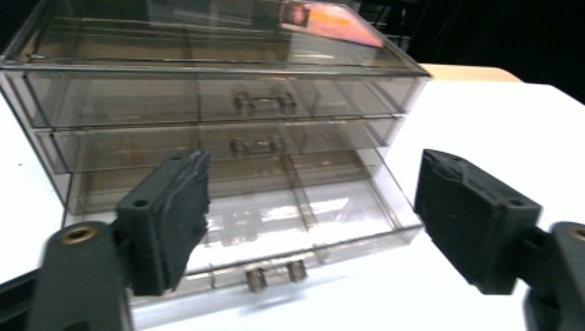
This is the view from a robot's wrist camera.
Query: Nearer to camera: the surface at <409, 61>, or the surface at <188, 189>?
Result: The surface at <188, 189>
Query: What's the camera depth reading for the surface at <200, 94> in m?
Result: 0.160 metres
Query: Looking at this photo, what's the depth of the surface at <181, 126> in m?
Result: 0.170 metres
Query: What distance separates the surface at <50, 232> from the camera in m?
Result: 0.183 metres
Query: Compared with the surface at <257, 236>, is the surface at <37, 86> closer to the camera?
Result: Yes
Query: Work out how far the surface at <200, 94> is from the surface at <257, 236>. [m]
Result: 0.103 metres
